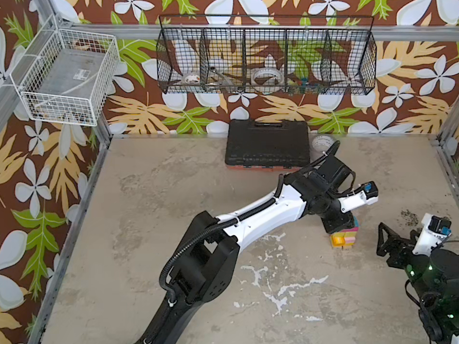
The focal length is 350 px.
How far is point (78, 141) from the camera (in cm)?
108.8
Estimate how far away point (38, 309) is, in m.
0.903
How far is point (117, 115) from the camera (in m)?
1.212
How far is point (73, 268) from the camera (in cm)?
94.4
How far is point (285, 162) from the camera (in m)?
1.091
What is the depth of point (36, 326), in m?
0.877
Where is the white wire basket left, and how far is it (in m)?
(66, 75), 0.877 m
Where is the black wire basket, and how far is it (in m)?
(205, 53), 0.988 m
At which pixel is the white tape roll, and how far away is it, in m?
(265, 76), 1.008 m
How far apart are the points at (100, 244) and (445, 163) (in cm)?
111.7
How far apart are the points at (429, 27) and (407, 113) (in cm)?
30.7
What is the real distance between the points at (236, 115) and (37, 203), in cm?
63.9
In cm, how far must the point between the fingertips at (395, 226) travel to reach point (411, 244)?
10.3
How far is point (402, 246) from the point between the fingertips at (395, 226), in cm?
10.8
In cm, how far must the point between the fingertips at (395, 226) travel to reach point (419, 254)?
11.0
